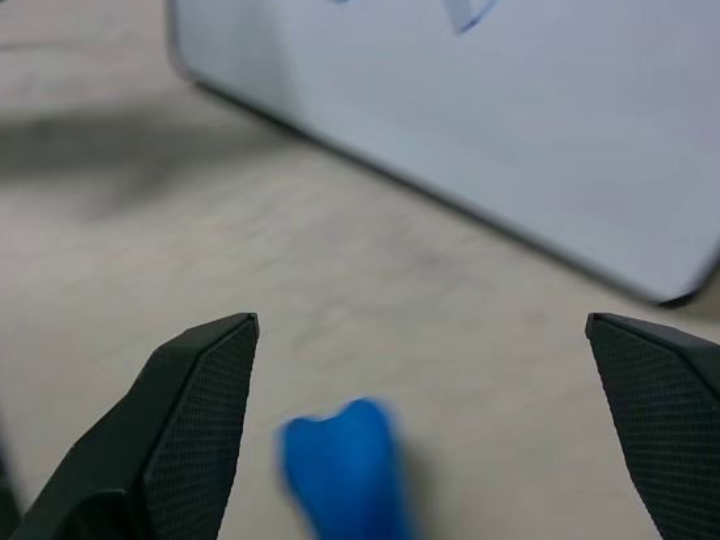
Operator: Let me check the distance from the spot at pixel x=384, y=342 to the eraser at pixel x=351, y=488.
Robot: 62 mm
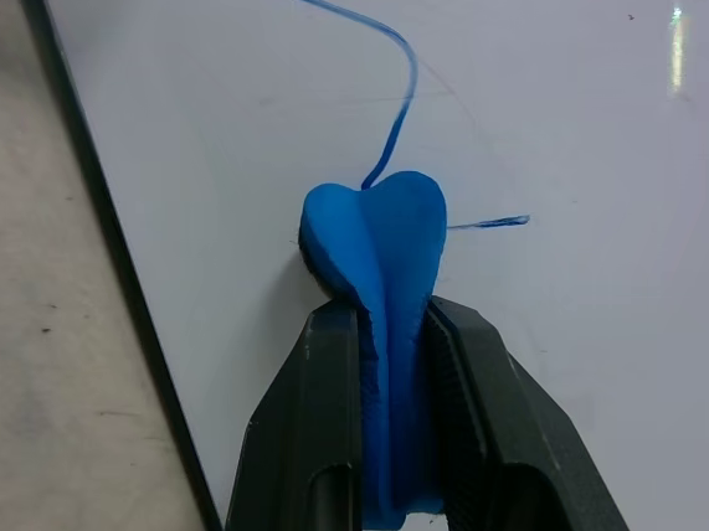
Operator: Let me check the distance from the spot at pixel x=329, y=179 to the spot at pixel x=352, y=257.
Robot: 35 mm
